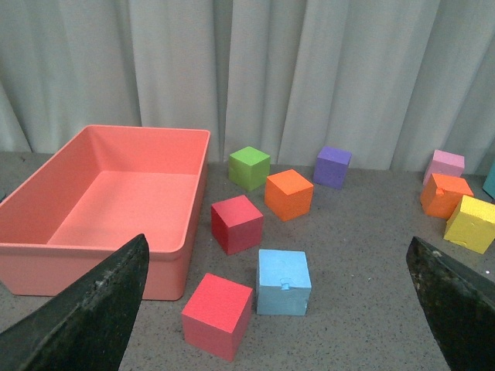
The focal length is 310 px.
the nicked blue block at (283, 281) left-right relation to gripper = right
forward gap from the fingertips along the tool axis to the nicked blue block at (283, 281) = 0.183 meters
EE-frame vertical error the nicked blue block at (283, 281) = 0.209 meters down
